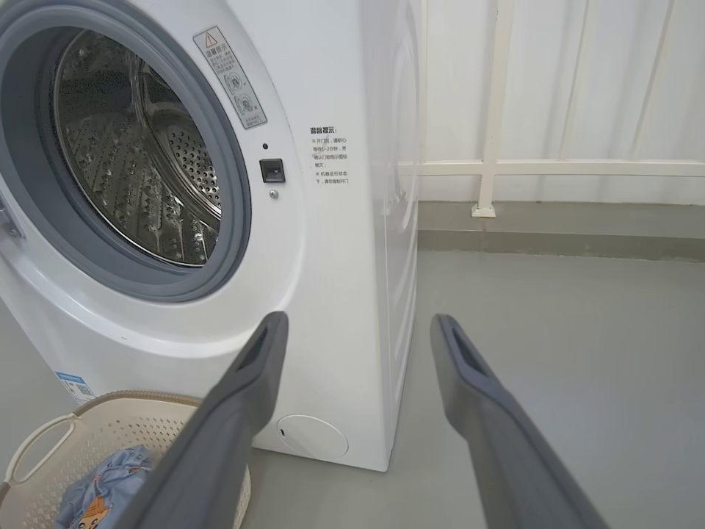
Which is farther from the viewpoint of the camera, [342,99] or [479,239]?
[479,239]

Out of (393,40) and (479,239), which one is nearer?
(393,40)

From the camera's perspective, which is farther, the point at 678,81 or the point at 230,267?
the point at 678,81

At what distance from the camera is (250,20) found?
10.13 inches

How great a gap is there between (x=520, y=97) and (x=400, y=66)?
0.757 meters

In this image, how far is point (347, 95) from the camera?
0.881 feet

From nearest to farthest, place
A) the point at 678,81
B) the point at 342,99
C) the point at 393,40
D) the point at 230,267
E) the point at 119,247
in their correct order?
the point at 342,99 → the point at 393,40 → the point at 230,267 → the point at 119,247 → the point at 678,81

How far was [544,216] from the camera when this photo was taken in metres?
1.131

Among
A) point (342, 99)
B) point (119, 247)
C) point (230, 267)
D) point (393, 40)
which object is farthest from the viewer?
point (119, 247)

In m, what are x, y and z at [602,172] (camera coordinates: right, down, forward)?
(0.697, -0.258, 1.016)

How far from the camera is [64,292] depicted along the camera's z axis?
0.500 metres

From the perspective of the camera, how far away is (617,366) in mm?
686

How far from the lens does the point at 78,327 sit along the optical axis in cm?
51.3

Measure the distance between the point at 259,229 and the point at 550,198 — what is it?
1.125 meters

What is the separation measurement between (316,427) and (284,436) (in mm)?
65

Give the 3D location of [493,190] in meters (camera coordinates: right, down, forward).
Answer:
(0.426, -0.225, 1.115)

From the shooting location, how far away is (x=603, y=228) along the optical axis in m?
1.035

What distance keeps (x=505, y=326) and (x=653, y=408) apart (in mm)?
289

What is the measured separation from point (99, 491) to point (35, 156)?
1.429 ft

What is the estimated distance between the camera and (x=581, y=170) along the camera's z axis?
1027 millimetres

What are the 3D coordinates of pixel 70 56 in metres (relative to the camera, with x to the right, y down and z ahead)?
(-0.317, -0.234, 0.393)

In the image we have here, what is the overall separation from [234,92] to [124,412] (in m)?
0.516

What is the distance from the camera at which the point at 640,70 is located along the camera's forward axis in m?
0.904
